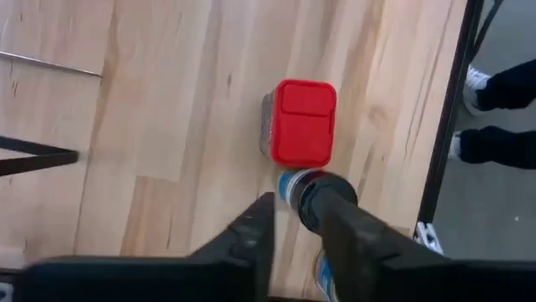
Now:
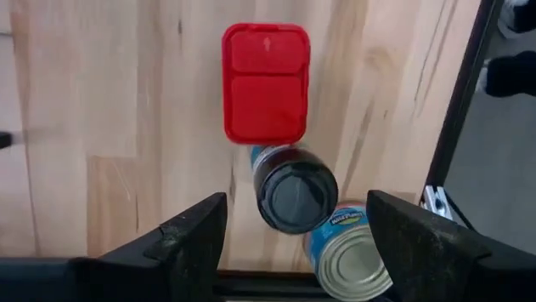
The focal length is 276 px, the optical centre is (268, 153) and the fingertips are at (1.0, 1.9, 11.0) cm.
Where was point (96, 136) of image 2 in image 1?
[148, 160]
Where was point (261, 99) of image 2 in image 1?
[301, 132]
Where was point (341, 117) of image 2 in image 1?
[348, 158]
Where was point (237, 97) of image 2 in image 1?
[284, 129]
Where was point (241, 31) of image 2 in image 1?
[291, 84]
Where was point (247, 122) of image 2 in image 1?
[290, 148]
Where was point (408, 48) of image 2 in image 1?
[399, 108]
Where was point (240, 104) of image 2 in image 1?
[286, 134]
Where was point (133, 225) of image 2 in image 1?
[165, 240]
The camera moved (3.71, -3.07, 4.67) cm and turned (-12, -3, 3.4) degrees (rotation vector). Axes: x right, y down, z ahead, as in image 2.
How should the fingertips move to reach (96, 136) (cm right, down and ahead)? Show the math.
Same point in image 1: (148, 160)
Lens distortion: small
Without the rotation = (148, 160) rotated by (12, 3, -3.4) degrees = (162, 109)
Shift in x = 162 - 96 = 66 px
Pixels from centre = 162 - 268 = -106 px
Depth = (focal length · move right - pixels from centre · move ahead) / shift = (276 · 3.71 - (-106) · 4.67) / 66 = (1023.96 - (-495.02)) / 66 = 1518.98 / 66 = 23.0 cm
Right of the camera ≈ -14.5 cm
Down from the camera ≈ -1.4 cm
From the fingertips = (right, down, depth) - fingertips = (-14.5, -1.4, 23.0) - (1.0, 1.9, 11.0) = (-15.5, -3.3, 12.0) cm
Between the fingers? no
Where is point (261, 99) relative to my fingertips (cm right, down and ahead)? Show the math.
Same point in image 1: (301, 132)
Lens distortion: small
Without the rotation = (301, 132) rotated by (12, 3, -3.4) degrees = (314, 69)
Shift in x = 314 - 261 = 53 px
Pixels from centre = 314 - 268 = 46 px
Depth = (focal length · move right - pixels from centre · move ahead) / shift = (276 · 3.71 - 46 · 4.67) / 53 = (1023.96 - 214.82) / 53 = 809.14 / 53 = 15.3 cm
Right of the camera = (x - centre x) · depth / focal length = (261 - 268) · 15.3 / 276 = -0.4 cm
Down from the camera = (y - centre y) · depth / focal length = (99 - 153) · 15.3 / 276 = -3.0 cm
From the fingertips = (right, down, depth) - fingertips = (-0.4, -3.0, 15.3) - (1.0, 1.9, 11.0) = (-1.4, -4.9, 4.3) cm
Between the fingers? no
